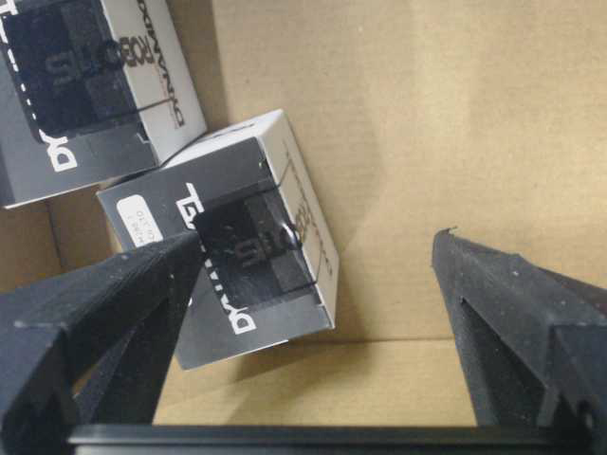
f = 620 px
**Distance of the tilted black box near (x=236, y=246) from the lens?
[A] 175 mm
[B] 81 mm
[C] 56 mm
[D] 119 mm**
A

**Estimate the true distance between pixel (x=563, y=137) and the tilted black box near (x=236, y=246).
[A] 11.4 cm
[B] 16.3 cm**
A

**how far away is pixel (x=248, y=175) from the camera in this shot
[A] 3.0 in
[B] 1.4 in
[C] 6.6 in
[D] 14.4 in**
C

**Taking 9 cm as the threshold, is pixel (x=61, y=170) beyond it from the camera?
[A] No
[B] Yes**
B

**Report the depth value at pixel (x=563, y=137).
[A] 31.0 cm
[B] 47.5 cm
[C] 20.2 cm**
C

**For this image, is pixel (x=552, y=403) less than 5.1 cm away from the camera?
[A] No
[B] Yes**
A

